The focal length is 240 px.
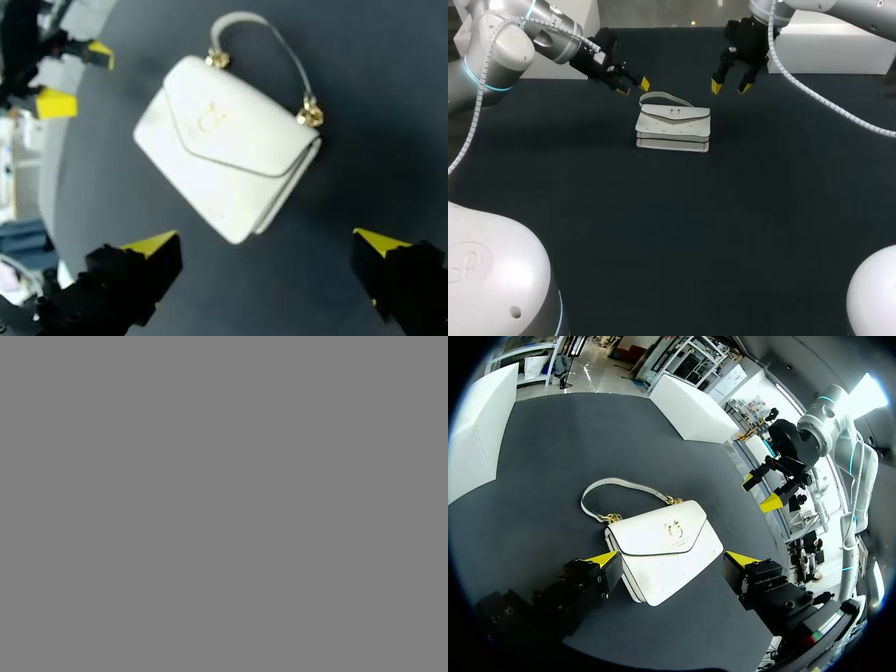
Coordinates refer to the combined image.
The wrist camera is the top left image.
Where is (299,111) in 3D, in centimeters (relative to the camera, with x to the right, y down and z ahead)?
(8.3, -6.2, 24.8)

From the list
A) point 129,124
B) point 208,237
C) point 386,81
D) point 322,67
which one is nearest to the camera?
point 386,81

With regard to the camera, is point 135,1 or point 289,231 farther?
point 135,1

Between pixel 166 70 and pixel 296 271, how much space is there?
1.159ft

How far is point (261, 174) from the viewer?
212 millimetres

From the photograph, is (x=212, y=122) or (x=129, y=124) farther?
(x=129, y=124)

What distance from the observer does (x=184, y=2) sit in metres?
0.357

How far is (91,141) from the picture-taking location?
506 mm

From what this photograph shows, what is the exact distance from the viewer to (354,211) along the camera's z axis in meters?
0.216

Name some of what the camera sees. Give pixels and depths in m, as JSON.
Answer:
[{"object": "bag", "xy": [228, 144], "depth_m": 0.228}]

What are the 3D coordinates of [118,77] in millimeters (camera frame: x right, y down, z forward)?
(-234, -184, 451)

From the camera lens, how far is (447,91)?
0.156 meters

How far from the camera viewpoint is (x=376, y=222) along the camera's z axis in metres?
0.203

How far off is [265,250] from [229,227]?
0.072 m

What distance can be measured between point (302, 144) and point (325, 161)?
0.191ft

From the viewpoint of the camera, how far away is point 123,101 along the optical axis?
0.431 meters

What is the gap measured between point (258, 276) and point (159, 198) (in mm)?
189

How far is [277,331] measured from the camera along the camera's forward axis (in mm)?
260
